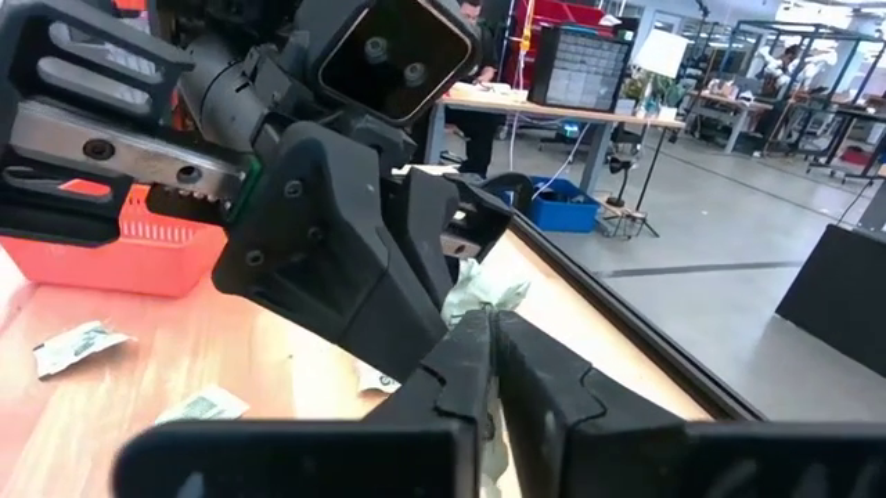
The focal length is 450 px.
So the gripper's too far from the small white packet near [87, 339] — which way should it move in the image, up or down?
Down
Could you work out how the small white packet near [87, 339] must move to reach the orange bin near [155, 263], in terms of the camera's left/right, up/down and forward/back? In centimeters, please. No need to be exact.
Right 1 cm, up 5 cm and forward 5 cm
